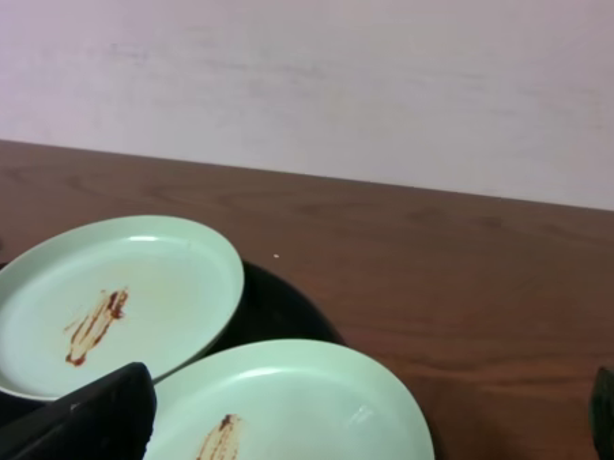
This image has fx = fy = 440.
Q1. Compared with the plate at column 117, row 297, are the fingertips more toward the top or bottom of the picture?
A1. The fingertips are closer to the bottom edge than the plate at column 117, row 297.

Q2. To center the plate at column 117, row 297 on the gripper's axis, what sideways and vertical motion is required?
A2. It's 0.193 meters to the left and 0.108 meters down.

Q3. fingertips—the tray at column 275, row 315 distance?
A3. Distance is 0.273 meters.

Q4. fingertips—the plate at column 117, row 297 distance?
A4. Distance is 0.311 meters.

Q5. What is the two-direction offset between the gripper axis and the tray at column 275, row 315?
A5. In the gripper's frame, pointing the fingers straight at the tray at column 275, row 315 calls for a shift of 0.075 meters to the left and 0.130 meters down.

